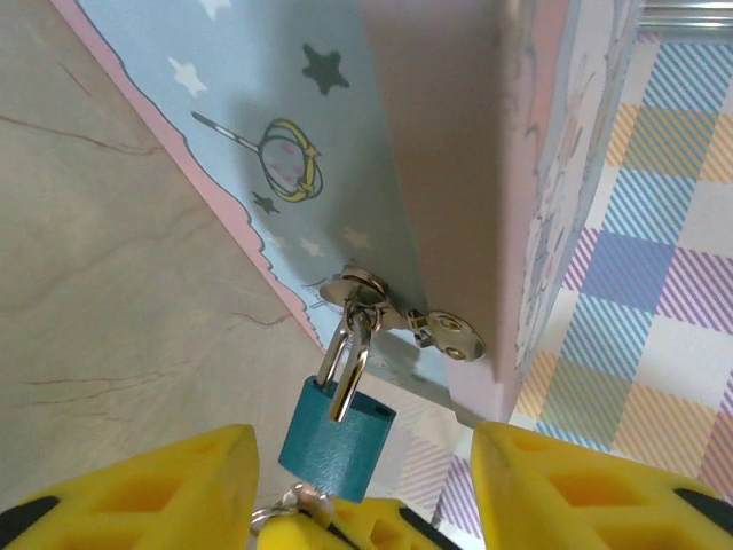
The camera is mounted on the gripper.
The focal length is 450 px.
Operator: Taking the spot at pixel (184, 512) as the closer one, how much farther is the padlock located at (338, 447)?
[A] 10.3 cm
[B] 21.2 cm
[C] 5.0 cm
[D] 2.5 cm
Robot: [C]
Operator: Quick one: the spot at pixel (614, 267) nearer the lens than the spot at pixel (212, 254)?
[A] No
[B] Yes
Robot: [A]
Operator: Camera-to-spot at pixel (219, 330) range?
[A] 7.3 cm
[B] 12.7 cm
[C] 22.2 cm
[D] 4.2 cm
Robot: [B]
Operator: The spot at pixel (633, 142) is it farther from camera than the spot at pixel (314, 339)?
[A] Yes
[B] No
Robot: [A]
